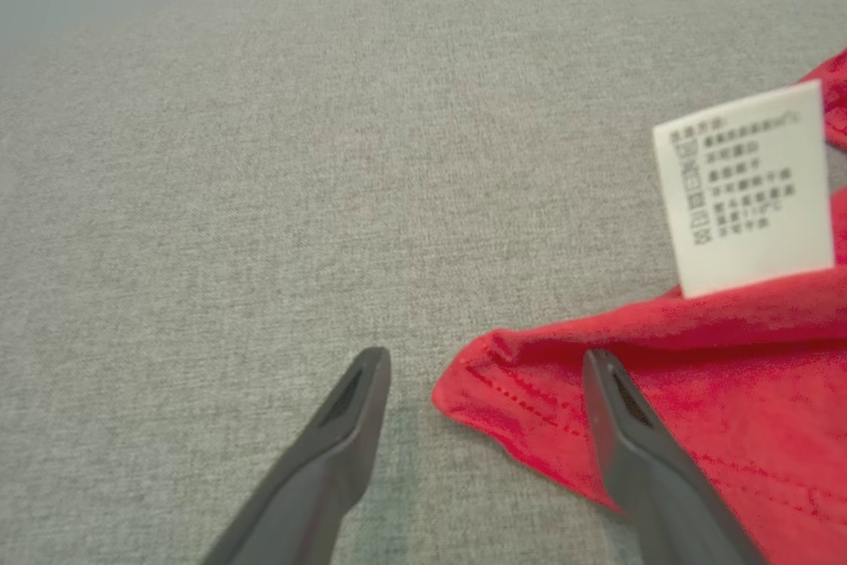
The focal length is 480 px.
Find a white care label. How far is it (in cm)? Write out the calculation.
Location: (749, 185)
Edge pixels: (733, 101), (768, 278)
Size in the image = √((768 - 733)² + (278 - 101)²) = 180 px
True size ≈ 3.2 cm
Depth = focal length × true size / size in the image = 480 × 3.2 / 180 = 8.5 cm
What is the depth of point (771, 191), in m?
0.084
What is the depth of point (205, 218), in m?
0.158
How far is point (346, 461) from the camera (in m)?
0.079
